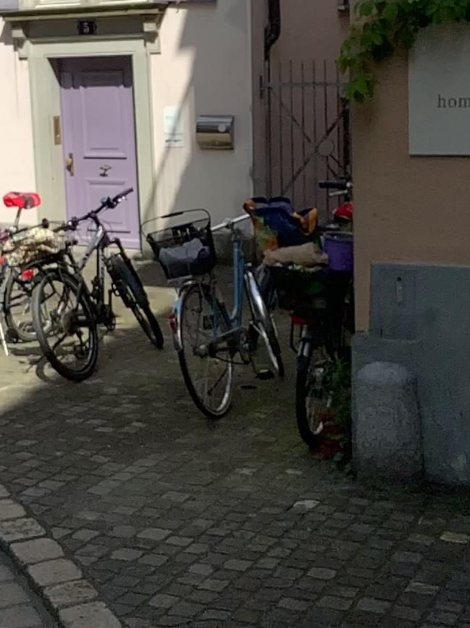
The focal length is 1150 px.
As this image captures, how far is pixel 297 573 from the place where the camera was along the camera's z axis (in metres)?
3.90

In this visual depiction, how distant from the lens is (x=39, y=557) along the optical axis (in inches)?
162

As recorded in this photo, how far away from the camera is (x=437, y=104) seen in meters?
4.55

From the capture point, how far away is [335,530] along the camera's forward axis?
432cm

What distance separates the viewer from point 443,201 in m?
4.65

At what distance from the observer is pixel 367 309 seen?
489 centimetres

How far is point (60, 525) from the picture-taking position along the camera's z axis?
440 cm
